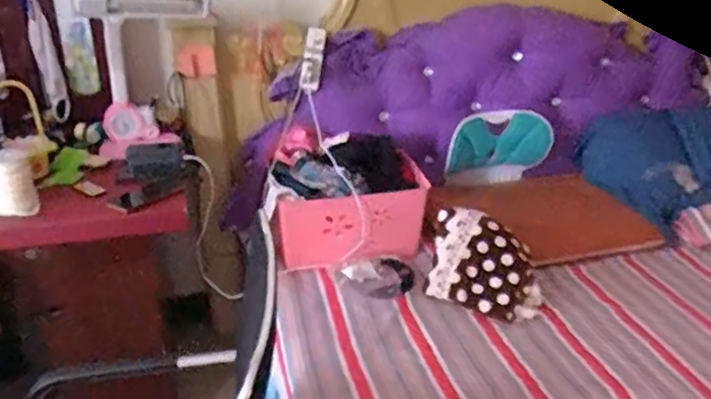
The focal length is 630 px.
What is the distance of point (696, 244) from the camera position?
1.749 metres

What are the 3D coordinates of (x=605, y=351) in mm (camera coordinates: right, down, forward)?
(530, 321, 1338)

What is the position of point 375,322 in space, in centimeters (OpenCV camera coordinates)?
(4.5, 28.1, 144.4)

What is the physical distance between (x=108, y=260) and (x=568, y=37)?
4.774ft

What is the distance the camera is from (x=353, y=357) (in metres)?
1.331

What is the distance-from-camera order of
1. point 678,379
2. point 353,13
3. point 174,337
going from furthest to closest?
point 353,13, point 174,337, point 678,379

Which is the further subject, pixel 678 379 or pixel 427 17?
pixel 427 17

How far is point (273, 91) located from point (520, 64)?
2.502 ft

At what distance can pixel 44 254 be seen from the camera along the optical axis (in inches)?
54.18

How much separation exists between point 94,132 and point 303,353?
2.617ft

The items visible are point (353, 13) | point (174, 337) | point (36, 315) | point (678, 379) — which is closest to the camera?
point (678, 379)

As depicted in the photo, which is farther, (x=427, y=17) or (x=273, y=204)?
(x=427, y=17)

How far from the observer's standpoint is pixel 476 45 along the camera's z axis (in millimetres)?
1927

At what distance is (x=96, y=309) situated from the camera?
4.895 feet

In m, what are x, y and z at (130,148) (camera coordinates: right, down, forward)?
(-0.594, -0.136, 1.670)

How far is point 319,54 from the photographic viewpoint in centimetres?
174.0

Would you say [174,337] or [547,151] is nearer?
[174,337]

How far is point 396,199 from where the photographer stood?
1624mm

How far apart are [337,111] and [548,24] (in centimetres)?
69.2

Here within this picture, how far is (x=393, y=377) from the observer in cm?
130.9

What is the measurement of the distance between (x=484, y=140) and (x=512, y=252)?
1.543 ft

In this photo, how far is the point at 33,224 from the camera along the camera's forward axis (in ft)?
4.420

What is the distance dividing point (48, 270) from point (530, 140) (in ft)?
4.411
